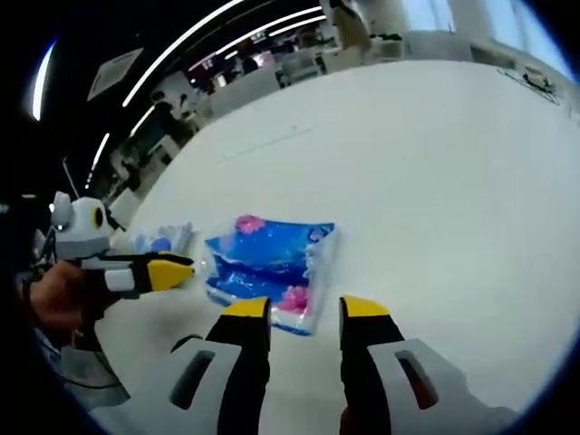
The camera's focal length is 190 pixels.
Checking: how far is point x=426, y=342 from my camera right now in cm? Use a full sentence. The distance from the camera to point x=426, y=342 comes out to 9.0cm.
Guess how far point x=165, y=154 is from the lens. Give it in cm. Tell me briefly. The depth of point x=165, y=154 is 327.4cm.
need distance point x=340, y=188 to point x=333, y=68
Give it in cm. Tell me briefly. Measured in 3D, the distance from point x=340, y=188 to point x=333, y=68 is 290.4cm.
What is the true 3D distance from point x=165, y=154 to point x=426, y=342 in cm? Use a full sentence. The direct distance between point x=165, y=154 and point x=426, y=342 works out to 455.1cm.
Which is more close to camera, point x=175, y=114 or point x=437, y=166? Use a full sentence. Of point x=175, y=114 and point x=437, y=166, the lower depth value goes to point x=437, y=166.
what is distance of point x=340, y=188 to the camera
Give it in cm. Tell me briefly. From the viewpoint of this photo, point x=340, y=188 is 22.0cm away.
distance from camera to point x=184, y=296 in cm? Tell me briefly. In this image, the depth of point x=184, y=296 is roughly 20.5cm.
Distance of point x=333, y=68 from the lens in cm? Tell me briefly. From the lens, point x=333, y=68 is about 219.1cm away.
